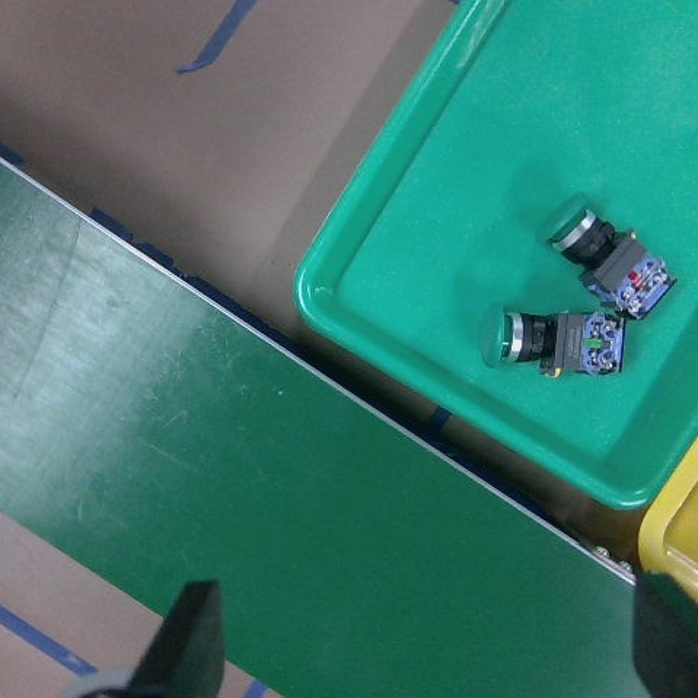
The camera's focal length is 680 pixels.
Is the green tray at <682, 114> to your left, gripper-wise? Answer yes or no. no
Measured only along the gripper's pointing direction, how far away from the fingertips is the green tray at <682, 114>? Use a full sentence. Looking down the gripper's axis, the fingertips are behind the green tray at <682, 114> by 27.8 cm.
